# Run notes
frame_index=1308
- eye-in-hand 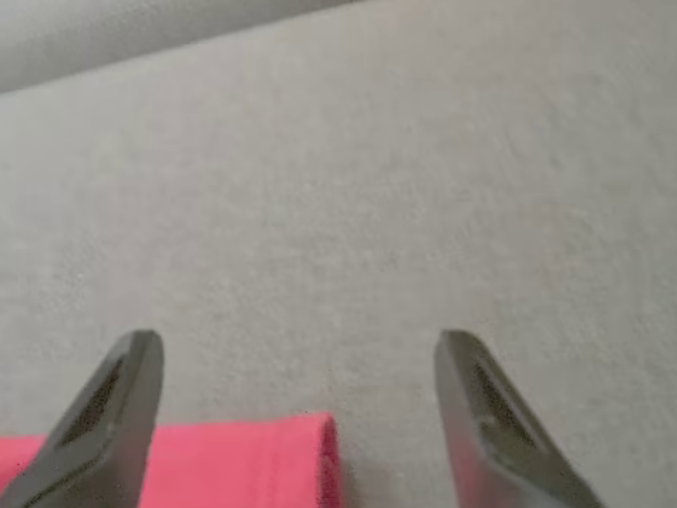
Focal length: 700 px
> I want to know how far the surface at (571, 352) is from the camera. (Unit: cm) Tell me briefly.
22.8 cm.
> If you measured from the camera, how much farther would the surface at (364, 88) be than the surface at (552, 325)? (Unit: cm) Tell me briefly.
That's about 10.9 cm.
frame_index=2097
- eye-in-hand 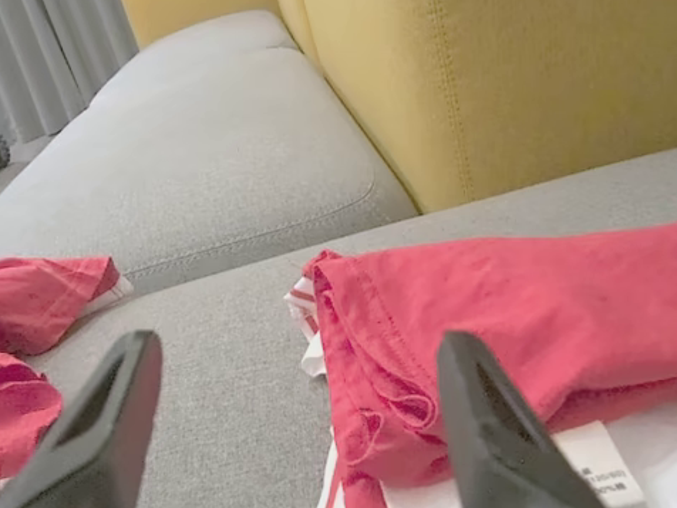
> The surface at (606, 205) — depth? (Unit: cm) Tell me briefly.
Around 42.4 cm.
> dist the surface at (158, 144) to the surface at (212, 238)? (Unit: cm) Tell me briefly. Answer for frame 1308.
Looks like 8.3 cm.
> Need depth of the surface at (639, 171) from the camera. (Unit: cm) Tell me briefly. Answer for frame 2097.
About 47.7 cm.
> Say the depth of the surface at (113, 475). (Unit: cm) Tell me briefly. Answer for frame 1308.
8.5 cm, roughly.
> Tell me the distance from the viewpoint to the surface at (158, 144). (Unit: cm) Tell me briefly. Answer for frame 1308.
Depth: 34.8 cm.
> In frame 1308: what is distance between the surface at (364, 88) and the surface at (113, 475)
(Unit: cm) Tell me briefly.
Around 28.3 cm, point to point.
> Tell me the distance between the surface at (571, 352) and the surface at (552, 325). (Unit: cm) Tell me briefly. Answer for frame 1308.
Close to 1.1 cm.
